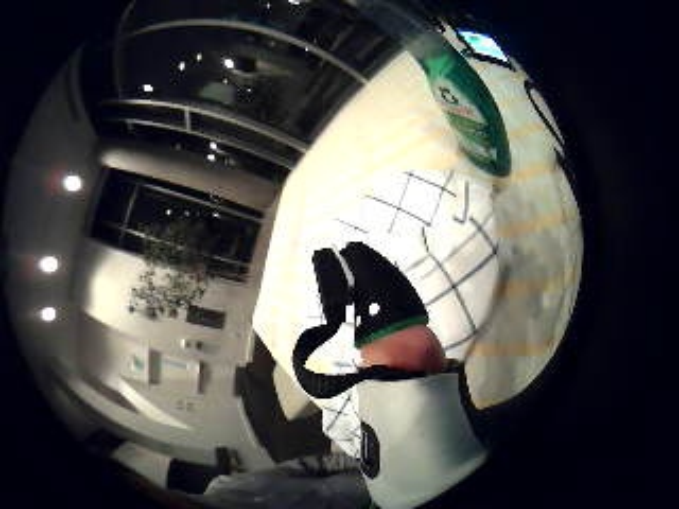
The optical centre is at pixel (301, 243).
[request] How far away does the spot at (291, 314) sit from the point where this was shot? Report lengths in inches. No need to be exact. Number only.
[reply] 20
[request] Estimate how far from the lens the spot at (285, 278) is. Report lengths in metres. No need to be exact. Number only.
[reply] 0.63
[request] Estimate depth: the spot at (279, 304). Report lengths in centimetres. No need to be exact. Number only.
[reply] 62
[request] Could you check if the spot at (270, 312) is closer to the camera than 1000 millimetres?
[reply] Yes
